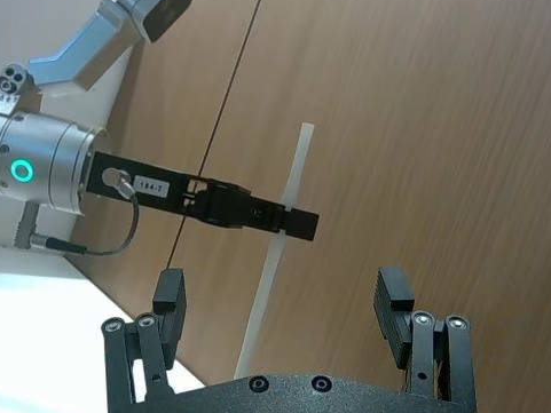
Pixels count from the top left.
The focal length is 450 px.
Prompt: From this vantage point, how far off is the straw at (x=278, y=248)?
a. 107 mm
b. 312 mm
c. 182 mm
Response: b

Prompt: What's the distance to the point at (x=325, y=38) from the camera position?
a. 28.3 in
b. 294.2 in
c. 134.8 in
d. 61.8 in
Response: a

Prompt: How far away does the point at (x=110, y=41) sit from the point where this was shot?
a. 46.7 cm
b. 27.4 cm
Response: b

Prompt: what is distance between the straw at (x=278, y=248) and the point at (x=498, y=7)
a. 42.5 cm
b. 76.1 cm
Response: a

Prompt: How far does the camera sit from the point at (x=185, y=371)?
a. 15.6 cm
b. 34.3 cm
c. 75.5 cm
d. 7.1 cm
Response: c

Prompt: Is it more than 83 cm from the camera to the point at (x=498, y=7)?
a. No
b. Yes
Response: a

